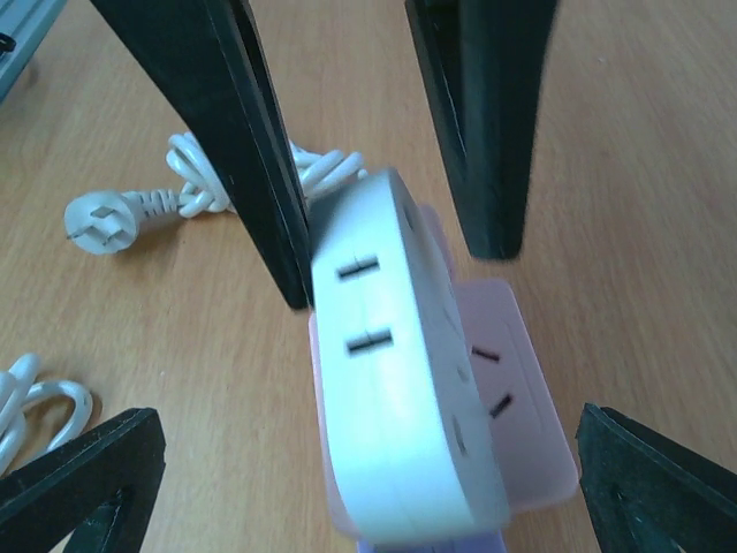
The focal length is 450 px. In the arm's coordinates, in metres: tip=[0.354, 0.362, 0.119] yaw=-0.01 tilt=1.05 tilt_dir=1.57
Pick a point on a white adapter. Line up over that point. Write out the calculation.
White adapter: at (418, 477)
Going straight down, the gripper lands at: (368, 433)
Gap right in the picture: about 0.007 m
Gap up in the picture: about -0.015 m
Picture right, in the arm's axes = (cos(yaw), sin(yaw)) = (cos(-0.01), sin(-0.01)) = (1.000, -0.010)
Picture up, in the arm's axes = (-sin(yaw), cos(yaw)) = (0.010, 1.000)
Move = gap right * picture right + gap up * picture up = 0.007 * (1.000, -0.010) + (-0.015) * (0.010, 1.000) = (0.007, -0.015) m
Goal = tip + move = (0.354, 0.362) + (0.007, -0.015) = (0.361, 0.347) m
Distance to move = sqrt(0.007^2 + (-0.015)^2) = 0.017 m
Lined up already (within 0.02 m)? 0.017 < 0.02, so yes
